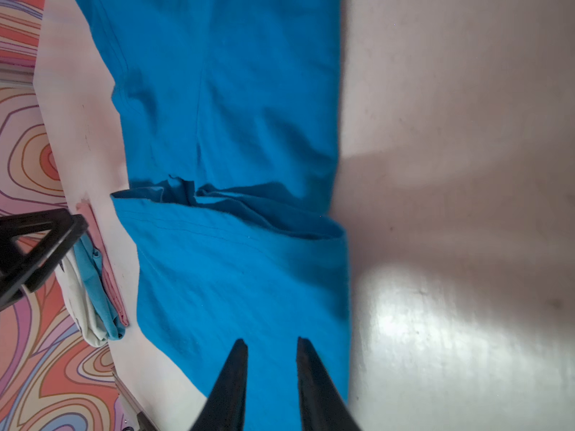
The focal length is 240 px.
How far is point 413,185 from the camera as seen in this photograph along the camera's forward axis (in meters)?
0.098

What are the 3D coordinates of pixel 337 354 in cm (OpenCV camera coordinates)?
(2.6, 6.8, 13.0)

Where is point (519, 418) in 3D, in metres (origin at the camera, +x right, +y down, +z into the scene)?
(0.083, 0.069, 0.094)

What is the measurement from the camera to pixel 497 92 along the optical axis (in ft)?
0.259

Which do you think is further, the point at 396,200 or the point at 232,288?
the point at 232,288

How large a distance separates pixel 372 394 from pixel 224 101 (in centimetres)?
16.3

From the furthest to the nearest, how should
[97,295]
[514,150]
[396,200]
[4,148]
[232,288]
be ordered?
1. [4,148]
2. [97,295]
3. [232,288]
4. [396,200]
5. [514,150]

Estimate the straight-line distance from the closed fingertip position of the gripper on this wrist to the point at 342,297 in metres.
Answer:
0.046

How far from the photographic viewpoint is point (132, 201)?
0.653ft

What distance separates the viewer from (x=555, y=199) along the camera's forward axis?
0.077 m

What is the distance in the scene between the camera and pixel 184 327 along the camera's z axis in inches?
8.62

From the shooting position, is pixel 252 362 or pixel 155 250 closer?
pixel 252 362

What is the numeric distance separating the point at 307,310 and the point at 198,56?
14.4cm

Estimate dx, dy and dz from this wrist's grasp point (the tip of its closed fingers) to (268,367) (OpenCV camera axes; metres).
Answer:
(-0.005, 0.044, 0.066)

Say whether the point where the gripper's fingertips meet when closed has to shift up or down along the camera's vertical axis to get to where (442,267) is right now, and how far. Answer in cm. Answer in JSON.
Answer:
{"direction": "up", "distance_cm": 3.1}

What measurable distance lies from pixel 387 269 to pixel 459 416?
62 millimetres

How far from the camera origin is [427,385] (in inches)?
4.41

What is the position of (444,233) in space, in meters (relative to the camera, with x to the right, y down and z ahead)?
(0.058, 0.006, 0.096)

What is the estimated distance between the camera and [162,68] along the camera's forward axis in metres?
0.157

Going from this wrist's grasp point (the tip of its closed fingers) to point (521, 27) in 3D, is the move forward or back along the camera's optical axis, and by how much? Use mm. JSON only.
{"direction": "back", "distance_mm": 21}

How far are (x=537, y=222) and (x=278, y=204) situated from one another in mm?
92

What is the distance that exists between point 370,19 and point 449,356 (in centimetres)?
12.7

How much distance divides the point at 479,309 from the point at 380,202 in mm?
50

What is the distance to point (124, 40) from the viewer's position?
0.178m

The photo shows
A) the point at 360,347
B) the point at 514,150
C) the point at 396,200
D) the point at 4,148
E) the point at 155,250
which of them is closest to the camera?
the point at 514,150

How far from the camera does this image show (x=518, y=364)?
0.300ft
